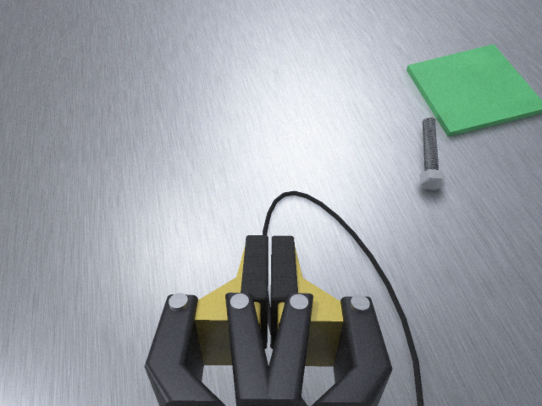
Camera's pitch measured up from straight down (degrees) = 29°
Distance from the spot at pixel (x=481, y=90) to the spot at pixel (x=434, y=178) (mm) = 110 mm
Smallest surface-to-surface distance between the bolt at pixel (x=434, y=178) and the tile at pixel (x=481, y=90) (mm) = 8 mm
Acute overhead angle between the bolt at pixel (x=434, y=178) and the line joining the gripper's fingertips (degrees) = 81°
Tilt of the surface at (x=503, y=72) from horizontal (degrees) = 0°
